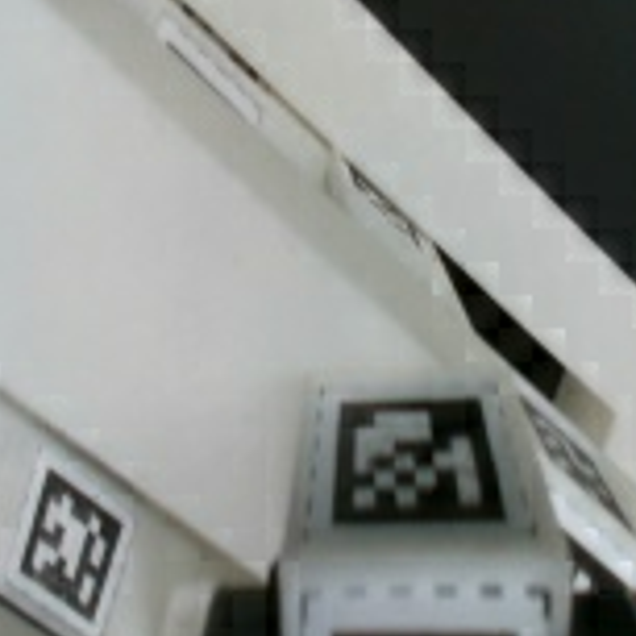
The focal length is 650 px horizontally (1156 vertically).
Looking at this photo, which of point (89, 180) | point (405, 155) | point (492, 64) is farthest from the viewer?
point (492, 64)

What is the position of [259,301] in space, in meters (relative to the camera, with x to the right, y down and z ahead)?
(-0.009, -0.001, 0.099)

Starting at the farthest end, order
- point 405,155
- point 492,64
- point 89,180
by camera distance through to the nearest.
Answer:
point 492,64, point 405,155, point 89,180

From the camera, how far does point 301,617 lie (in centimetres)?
6.9

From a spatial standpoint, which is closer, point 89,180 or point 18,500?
point 89,180

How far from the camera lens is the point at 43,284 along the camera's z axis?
0.10 metres

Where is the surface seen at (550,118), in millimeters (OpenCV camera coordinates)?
(72, -35, 197)

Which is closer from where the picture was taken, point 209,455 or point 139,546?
point 209,455

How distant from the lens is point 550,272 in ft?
0.58

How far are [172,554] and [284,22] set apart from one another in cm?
9.0

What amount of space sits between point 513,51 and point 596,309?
0.164 feet

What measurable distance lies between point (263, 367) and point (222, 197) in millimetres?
16

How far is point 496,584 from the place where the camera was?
0.07m

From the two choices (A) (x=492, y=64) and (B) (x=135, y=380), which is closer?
(B) (x=135, y=380)

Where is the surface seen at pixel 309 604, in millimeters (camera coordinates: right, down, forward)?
(-1, 17, 69)

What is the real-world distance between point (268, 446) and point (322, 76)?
74mm

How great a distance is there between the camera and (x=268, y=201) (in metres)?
0.10

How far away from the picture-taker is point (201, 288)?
0.10 metres

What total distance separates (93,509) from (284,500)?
100mm

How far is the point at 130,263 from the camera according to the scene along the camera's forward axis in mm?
97

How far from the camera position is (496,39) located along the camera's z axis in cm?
19.2

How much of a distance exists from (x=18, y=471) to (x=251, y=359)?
11.0cm

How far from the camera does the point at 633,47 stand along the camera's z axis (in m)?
0.20
